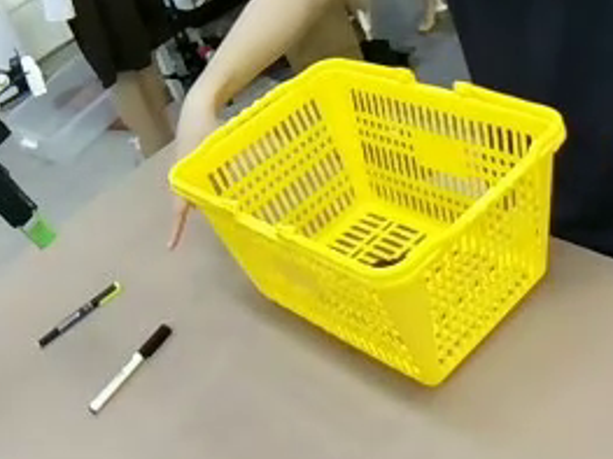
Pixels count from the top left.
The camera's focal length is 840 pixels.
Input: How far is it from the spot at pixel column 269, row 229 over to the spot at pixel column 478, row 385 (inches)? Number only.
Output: 9.7
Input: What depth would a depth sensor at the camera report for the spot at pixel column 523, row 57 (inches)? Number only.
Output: 36.0
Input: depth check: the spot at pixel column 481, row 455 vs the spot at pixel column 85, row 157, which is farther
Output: spot at pixel column 85, row 157
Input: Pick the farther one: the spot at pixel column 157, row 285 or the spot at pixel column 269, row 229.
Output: spot at pixel column 157, row 285
